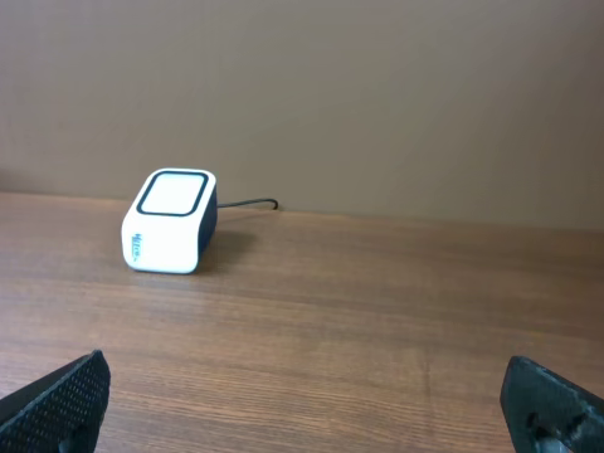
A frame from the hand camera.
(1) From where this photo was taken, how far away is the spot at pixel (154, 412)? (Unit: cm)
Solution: It's roughly 30.0 cm from the lens.
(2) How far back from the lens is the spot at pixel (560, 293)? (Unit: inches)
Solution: Maybe 17.5 in.
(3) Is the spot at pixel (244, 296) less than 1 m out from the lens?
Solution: yes
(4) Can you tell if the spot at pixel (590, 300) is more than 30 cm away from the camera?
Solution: yes
